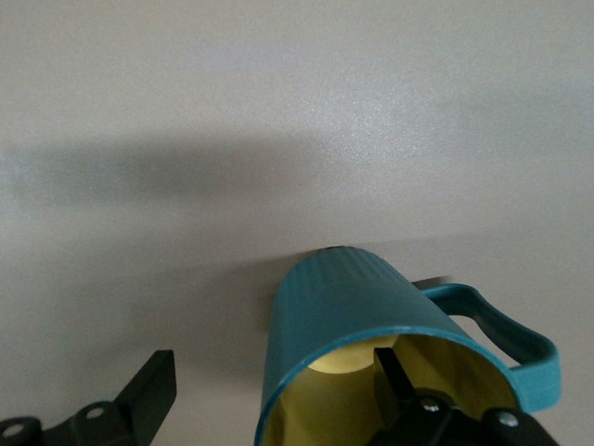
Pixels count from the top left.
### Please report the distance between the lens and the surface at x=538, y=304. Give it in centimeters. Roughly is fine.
about 21 centimeters

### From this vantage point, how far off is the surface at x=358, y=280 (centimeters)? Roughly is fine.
about 15 centimeters

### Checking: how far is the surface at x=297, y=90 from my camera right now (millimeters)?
about 180 millimeters

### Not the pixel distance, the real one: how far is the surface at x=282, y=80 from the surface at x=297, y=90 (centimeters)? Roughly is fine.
about 1 centimeter

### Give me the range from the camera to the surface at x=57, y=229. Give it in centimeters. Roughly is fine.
about 19 centimeters

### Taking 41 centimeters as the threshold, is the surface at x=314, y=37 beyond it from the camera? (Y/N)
N

